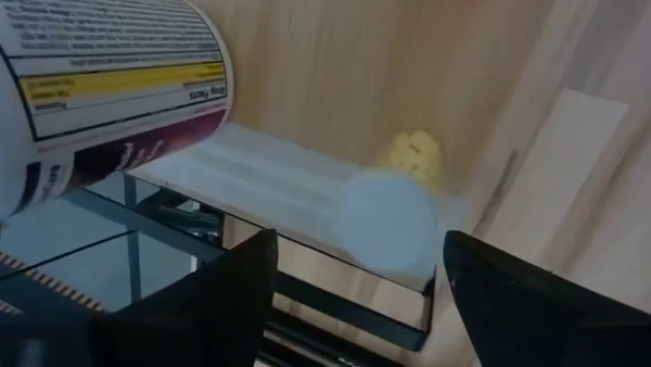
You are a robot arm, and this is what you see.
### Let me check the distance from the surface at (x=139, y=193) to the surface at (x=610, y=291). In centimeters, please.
34.4 cm

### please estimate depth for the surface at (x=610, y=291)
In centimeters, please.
27.0 cm

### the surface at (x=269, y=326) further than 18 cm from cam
yep

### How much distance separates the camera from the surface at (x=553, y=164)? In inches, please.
9.9 in

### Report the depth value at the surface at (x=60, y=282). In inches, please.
84.4 in

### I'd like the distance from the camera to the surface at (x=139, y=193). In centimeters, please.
17.9 cm

